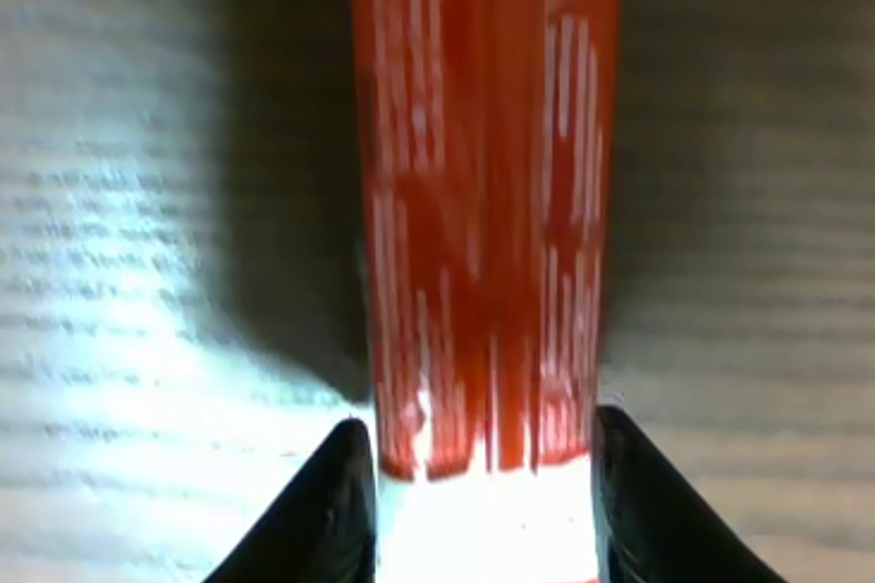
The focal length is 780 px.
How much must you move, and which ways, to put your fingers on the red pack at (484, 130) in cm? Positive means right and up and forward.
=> (0.2, 4.4, 0.5)
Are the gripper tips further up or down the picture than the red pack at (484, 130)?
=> down
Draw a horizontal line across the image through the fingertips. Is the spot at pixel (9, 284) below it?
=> no
